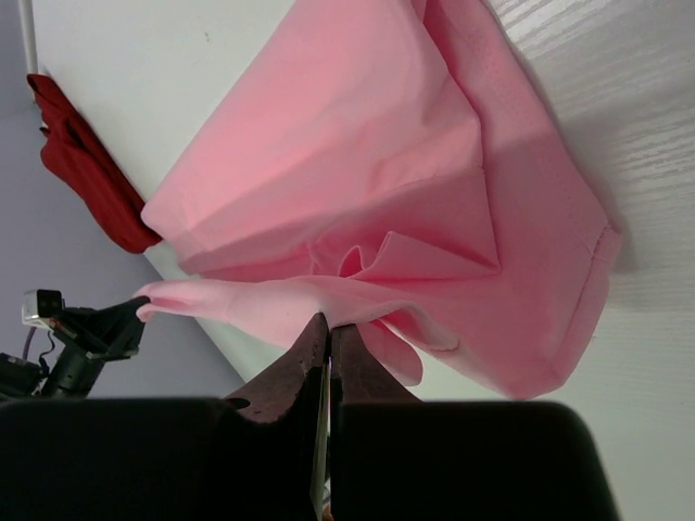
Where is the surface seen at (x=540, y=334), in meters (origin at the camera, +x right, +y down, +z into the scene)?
(0.093, 0.035, 0.208)

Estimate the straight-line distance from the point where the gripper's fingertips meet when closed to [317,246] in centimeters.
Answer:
19.6

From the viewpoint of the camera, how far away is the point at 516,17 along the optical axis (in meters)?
0.161

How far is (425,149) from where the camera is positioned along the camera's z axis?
218 mm

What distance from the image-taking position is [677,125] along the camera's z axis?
147mm

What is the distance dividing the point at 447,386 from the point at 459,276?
0.169m

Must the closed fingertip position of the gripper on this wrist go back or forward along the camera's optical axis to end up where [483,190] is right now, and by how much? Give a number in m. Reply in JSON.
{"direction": "forward", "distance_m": 0.057}

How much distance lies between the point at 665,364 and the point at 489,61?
0.166 m

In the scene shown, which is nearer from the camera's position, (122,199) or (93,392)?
(122,199)

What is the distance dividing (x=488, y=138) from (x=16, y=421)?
7.70 inches

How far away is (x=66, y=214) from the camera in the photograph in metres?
0.805

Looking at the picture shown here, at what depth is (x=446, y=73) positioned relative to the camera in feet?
0.613

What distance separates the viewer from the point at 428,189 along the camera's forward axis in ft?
0.747

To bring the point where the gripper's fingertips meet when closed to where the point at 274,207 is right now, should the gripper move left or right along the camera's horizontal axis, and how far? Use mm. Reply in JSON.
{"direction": "left", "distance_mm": 58}

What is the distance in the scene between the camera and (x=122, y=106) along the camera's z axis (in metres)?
0.472

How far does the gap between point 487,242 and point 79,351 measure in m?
0.557

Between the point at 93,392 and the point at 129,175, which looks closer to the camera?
the point at 129,175

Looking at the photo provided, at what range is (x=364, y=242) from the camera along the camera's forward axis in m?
0.292

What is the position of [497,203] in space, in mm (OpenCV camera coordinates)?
(71, -29, 206)

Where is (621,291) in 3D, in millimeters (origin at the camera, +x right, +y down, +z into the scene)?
(127, 13, 198)

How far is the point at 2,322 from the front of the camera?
2.434 ft

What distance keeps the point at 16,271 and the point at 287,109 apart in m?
0.743

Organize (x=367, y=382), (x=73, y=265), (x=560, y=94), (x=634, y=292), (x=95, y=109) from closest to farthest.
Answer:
1. (x=367, y=382)
2. (x=560, y=94)
3. (x=634, y=292)
4. (x=95, y=109)
5. (x=73, y=265)

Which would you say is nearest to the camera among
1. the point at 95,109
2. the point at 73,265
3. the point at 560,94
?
the point at 560,94

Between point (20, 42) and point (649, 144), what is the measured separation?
2.428 feet

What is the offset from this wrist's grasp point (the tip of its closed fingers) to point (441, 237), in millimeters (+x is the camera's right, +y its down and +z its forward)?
(55, -34, 85)

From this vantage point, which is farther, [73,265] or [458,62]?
[73,265]
